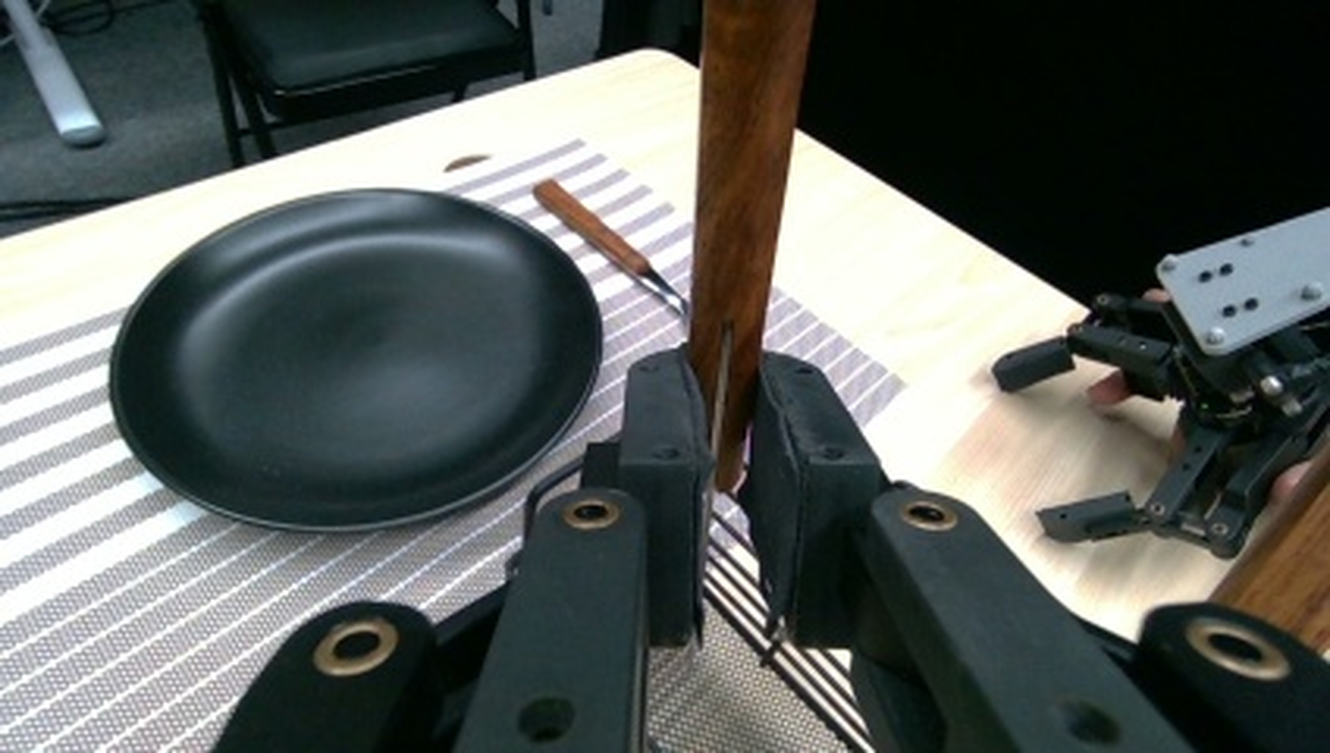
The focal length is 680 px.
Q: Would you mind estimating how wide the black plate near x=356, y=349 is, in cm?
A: To fit around the black plate near x=356, y=349, the fingers should spread 20.7 cm.
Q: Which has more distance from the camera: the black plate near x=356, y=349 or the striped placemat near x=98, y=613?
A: Ranking the striped placemat near x=98, y=613 and the black plate near x=356, y=349 by depth, the farther comes out as the black plate.
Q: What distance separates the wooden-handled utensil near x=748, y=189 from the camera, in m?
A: Looking through the camera, the wooden-handled utensil near x=748, y=189 is about 0.080 m away.
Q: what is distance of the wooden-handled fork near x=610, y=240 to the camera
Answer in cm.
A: Along the camera's viewing axis, the wooden-handled fork near x=610, y=240 is 40.7 cm out.
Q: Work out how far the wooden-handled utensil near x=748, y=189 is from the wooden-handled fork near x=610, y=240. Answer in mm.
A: The 3D distance between the wooden-handled utensil near x=748, y=189 and the wooden-handled fork near x=610, y=240 comes to 334 mm.
